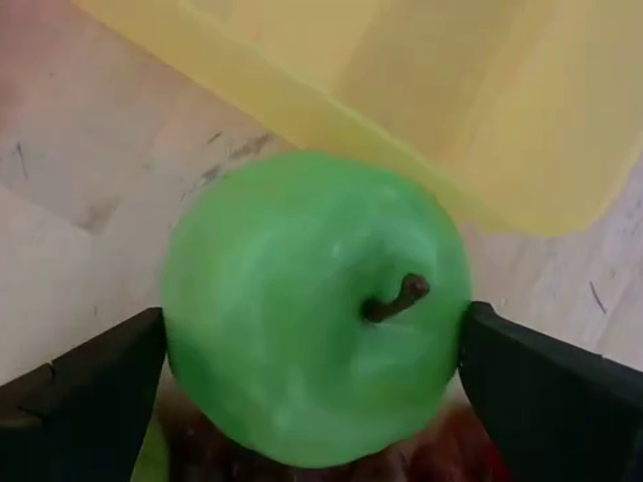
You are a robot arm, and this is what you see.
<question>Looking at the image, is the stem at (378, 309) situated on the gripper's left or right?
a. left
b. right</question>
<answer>b</answer>
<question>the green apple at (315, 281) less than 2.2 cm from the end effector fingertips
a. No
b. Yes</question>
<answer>a</answer>
